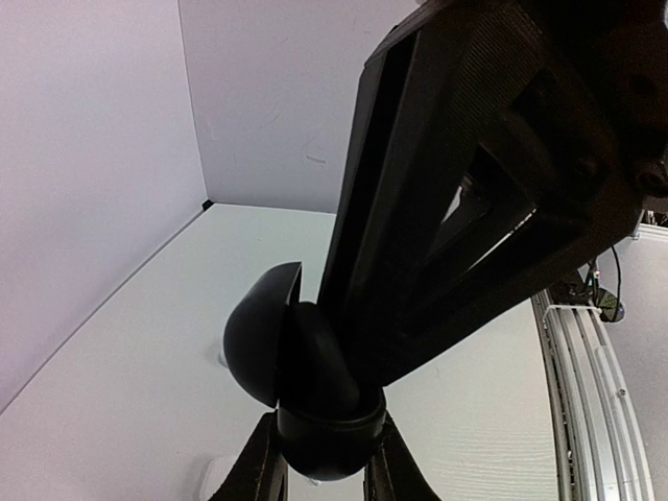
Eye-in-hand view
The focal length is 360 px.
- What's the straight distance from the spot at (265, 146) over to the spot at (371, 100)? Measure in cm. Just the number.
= 74.1
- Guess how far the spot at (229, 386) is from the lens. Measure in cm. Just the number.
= 40.6
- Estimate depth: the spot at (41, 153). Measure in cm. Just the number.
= 41.6
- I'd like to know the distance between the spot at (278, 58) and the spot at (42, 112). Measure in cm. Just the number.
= 46.8
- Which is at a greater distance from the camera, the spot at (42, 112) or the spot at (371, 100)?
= spot at (42, 112)
